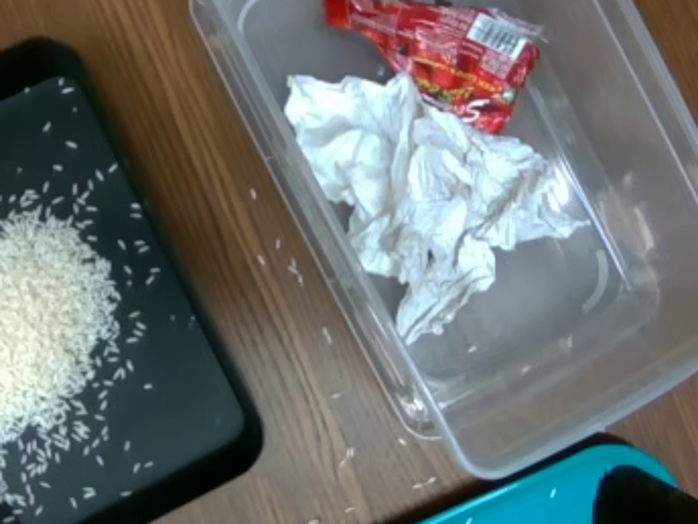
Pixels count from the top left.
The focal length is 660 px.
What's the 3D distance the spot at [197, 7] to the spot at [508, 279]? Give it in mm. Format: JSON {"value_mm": 261}
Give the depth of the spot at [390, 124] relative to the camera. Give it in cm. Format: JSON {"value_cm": 39.5}
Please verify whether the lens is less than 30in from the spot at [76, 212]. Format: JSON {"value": true}
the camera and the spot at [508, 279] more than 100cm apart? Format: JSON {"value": false}
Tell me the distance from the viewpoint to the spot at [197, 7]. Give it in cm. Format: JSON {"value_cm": 40.1}
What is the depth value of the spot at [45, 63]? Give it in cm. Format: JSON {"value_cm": 37.4}
